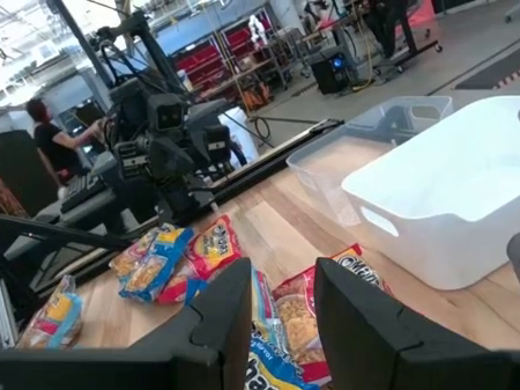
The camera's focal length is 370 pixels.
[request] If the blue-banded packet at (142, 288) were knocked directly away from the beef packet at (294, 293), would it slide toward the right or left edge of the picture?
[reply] left
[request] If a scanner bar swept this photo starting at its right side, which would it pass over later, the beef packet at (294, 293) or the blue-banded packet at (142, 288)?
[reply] the blue-banded packet
